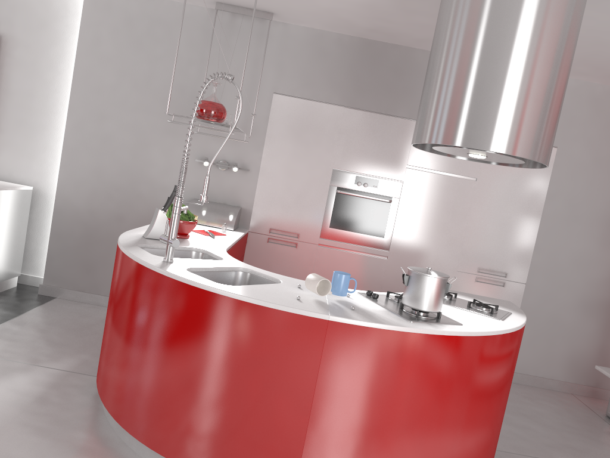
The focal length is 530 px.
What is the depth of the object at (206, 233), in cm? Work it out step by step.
Edges: (191, 231), (226, 235)
Real size ≈ 25.1 cm
Apparent size = √((226 - 191)² + (235 - 231)²) = 35 px
Distance from the camera = focal length × real size / apparent size = 530 × 25.1 / 35 = 380.1 cm
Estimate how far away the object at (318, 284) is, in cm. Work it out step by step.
Edges: (306, 277), (330, 290)
Real size ≈ 12.3 cm
Apparent size = √((330 - 306)² + (290 - 277)²) = 27 px
Distance from the camera = focal length × real size / apparent size = 530 × 12.3 / 27 = 241.4 cm
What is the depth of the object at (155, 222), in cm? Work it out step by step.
Edges: (161, 209), (147, 238)
Real size ≈ 18.8 cm
Apparent size = √((161 - 147)² + (238 - 209)²) = 32 px
Distance from the camera = focal length × real size / apparent size = 530 × 18.8 / 32 = 311.4 cm
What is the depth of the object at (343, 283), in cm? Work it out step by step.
Edges: (331, 283), (356, 283)
Real size ≈ 11.7 cm
Apparent size = 356 - 331 = 25 px
Distance from the camera = focal length × real size / apparent size = 530 × 11.7 / 25 = 248.0 cm
